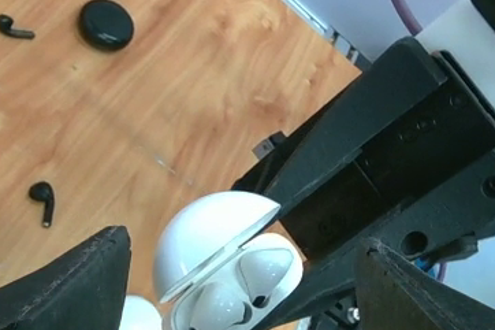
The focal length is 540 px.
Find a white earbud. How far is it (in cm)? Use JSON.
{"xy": [220, 307], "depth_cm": 15.1}
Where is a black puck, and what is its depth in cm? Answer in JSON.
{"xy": [104, 22], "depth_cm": 45.7}
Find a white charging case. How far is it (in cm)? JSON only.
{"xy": [205, 244], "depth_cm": 14.6}
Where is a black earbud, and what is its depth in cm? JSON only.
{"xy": [41, 191], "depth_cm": 38.1}
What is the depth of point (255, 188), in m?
0.233
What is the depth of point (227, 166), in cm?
49.3
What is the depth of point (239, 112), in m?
0.529
